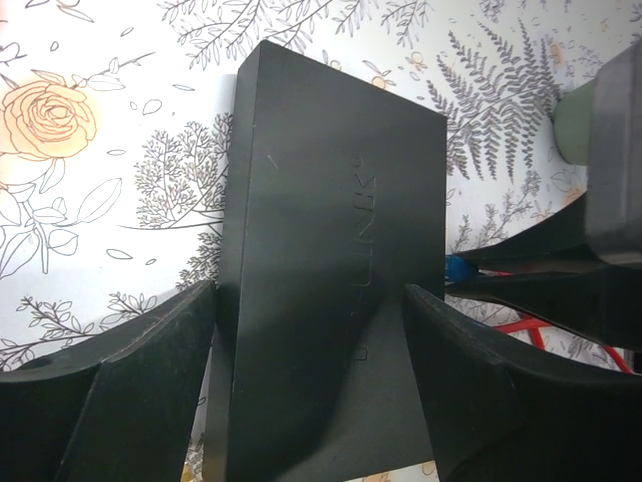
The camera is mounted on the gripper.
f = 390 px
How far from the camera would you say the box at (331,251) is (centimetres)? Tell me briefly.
About 14.7 cm from the camera.
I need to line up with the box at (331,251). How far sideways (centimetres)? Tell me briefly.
Should be 0.8 cm right.
